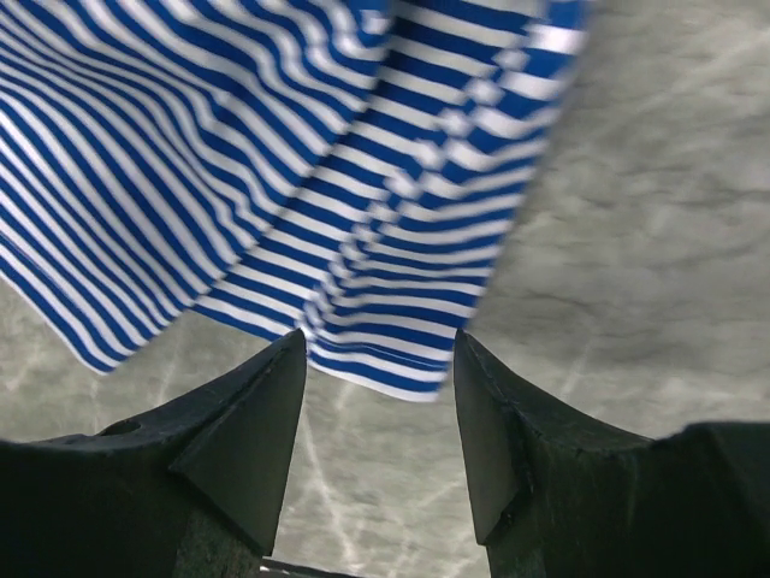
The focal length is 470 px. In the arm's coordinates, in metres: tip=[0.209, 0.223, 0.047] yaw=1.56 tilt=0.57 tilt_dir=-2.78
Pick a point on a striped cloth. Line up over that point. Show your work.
Striped cloth: pixel (273, 167)
Going straight down, the gripper lands at: (397, 312)
Error right in the image ≈ -0.047 m
Error up in the image ≈ 0.051 m
Image right, in the arm's axes = (cos(yaw), sin(yaw)) = (cos(1.56), sin(1.56)) = (0.011, 1.000)
Image up, in the arm's axes = (-sin(yaw), cos(yaw)) = (-1.000, 0.011)
Move = error right × image right + error up × image up = -0.047 × (0.011, 1.000) + 0.051 × (-1.000, 0.011) = (-0.052, -0.046) m
Target = tip + move = (0.209, 0.223) + (-0.052, -0.046) = (0.157, 0.177) m
Length of the move = √((-0.052)² + (-0.046)²) = 0.069 m
Already lined up (within 0.02 m)? 0.069 ≥ 0.02, so no
